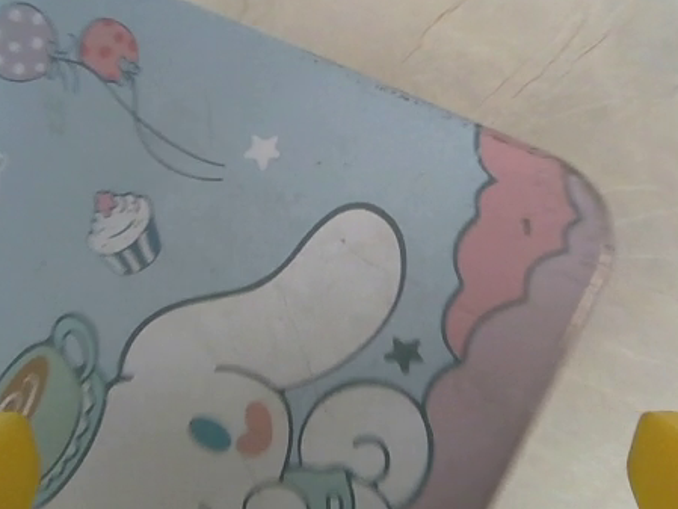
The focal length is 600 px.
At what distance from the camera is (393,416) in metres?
0.097

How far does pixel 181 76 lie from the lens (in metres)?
0.105

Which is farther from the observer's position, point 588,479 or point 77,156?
point 588,479

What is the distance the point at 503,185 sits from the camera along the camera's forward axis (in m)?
0.094

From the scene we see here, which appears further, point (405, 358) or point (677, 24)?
point (677, 24)

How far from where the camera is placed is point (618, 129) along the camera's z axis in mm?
160

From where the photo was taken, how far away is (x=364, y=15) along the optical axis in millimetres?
175

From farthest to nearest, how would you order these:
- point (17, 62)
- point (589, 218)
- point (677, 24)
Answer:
1. point (677, 24)
2. point (17, 62)
3. point (589, 218)

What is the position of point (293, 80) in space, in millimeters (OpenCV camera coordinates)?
(-8, -30, 101)

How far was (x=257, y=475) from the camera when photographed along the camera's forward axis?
102mm

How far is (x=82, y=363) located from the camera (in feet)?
0.357

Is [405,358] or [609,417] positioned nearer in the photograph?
[405,358]

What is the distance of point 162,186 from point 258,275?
24 mm

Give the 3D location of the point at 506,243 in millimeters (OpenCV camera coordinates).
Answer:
(26, -2, 94)

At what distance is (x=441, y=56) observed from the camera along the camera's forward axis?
17.0 cm

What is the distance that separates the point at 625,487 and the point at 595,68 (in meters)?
0.112

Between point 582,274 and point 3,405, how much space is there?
10.6 cm

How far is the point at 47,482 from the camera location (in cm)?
11.0

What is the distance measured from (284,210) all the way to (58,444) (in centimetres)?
6.1

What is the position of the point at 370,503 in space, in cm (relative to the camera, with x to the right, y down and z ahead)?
(0.5, 4.0, 9.8)

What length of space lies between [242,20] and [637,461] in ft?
0.521

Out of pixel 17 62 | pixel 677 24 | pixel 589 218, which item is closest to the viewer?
pixel 589 218
